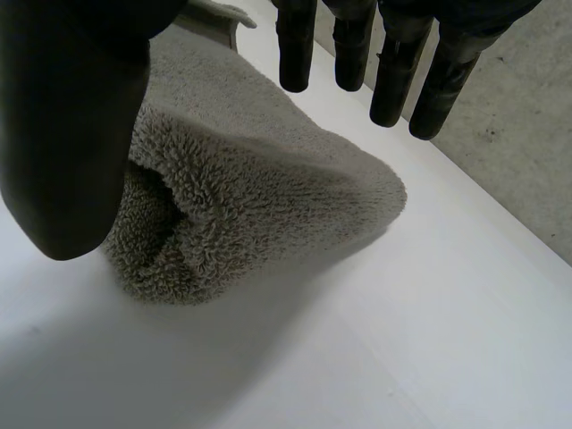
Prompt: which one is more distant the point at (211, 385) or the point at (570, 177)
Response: The point at (570, 177) is more distant.

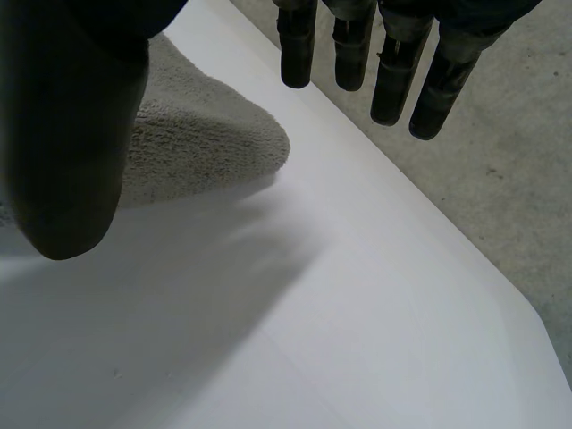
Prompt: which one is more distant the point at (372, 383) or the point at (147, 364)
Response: The point at (372, 383) is more distant.

